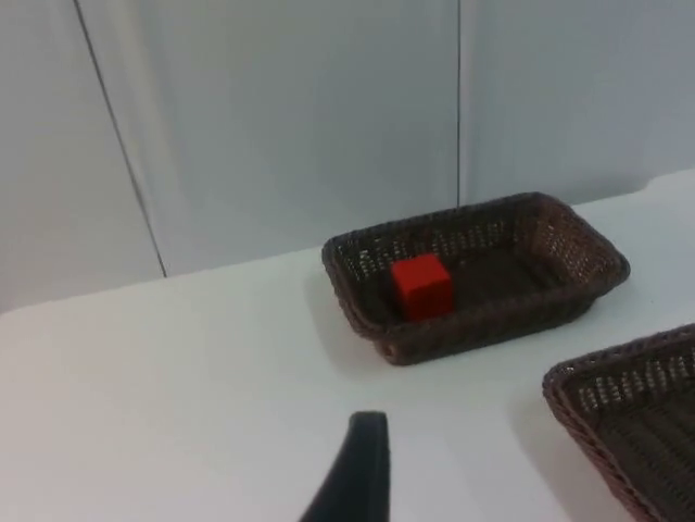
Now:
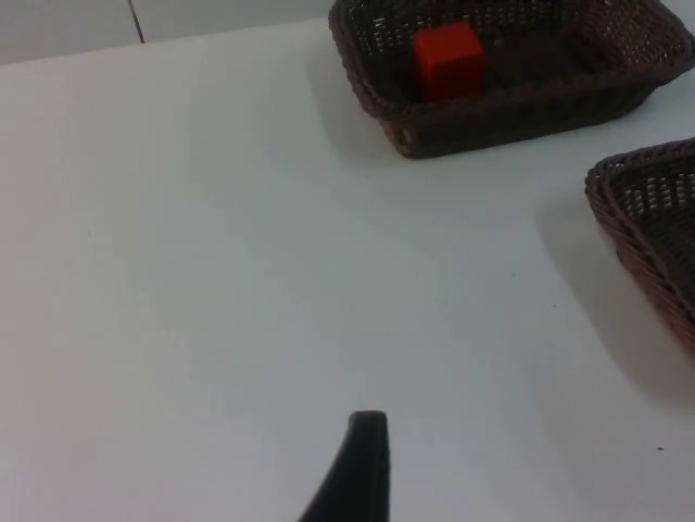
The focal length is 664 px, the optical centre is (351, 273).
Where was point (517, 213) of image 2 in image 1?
[492, 411]
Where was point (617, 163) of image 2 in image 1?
[567, 367]
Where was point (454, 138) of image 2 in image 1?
[432, 348]
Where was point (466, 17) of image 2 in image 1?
[435, 246]
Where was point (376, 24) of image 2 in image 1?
[361, 255]
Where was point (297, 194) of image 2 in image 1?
[300, 404]
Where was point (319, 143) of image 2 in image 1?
[318, 356]
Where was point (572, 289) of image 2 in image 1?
[546, 480]
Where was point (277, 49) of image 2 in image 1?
[279, 276]
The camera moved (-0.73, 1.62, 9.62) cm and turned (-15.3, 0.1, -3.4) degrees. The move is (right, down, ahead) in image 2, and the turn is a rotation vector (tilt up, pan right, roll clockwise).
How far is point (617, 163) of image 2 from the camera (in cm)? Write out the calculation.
Match in image 1: (567, 367)
Lens distortion: small
With the camera's turn undone = (567, 367) rotated by (15.3, -0.1, 3.4) degrees = (564, 201)
Parallax in x = 564 - 617 = -53 px
Pixels from centre = 564 - 351 = 213 px
Depth = (focal length * move right - pixels from centre * move ahead) / parallax = (664 * (-0.73) - 213 * 9.62) / (-53) = (-484.72 - 2049.06) / (-53) = -2533.78 / (-53) = 47.8 cm
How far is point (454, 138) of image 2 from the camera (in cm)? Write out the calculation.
Match in image 1: (432, 348)
Lens distortion: small
With the camera's turn undone = (432, 348) rotated by (15.3, -0.1, 3.4) degrees = (432, 174)
Parallax in y = 174 - 138 = 36 px
Pixels from centre = 174 - 273 = -99 px
Depth = (focal length * move down - pixels from centre * move ahead) / parallax = (664 * 1.62 - (-99) * 9.62) / 36 = (1075.68 - (-952.38)) / 36 = 2028.06 / 36 = 56.3 cm
